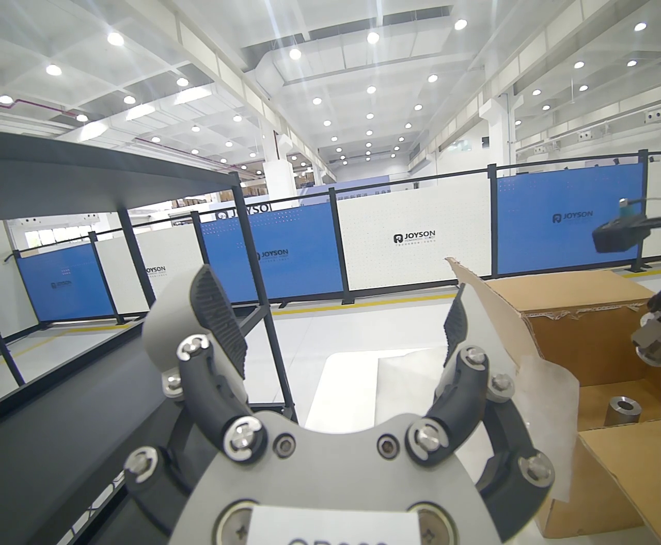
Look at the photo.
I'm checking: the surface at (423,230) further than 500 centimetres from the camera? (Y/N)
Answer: N
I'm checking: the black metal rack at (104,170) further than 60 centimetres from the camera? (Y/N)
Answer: N
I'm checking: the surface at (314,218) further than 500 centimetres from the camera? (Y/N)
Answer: N
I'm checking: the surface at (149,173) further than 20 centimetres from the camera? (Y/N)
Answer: Y
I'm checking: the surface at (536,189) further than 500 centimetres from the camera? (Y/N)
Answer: N
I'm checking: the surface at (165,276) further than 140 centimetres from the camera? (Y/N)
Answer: Y
